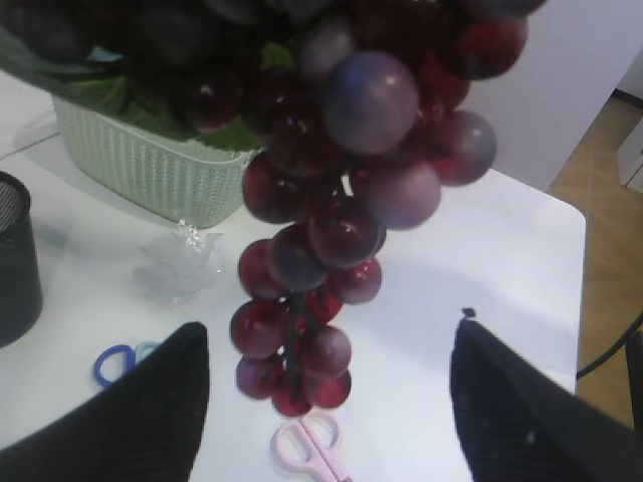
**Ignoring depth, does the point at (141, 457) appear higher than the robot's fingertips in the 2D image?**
no

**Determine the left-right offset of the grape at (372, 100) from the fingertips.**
right by 0.3 inches

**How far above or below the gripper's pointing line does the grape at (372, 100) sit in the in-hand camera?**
up by 2.4 inches

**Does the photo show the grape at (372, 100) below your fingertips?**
no

